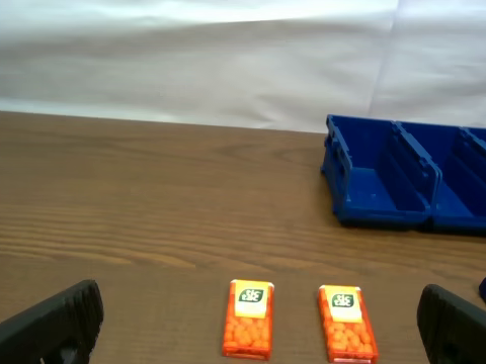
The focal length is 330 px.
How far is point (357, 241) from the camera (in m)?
0.368
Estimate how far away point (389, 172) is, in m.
0.452
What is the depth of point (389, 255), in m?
0.352
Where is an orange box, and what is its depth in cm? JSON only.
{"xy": [351, 344], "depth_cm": 25.0}
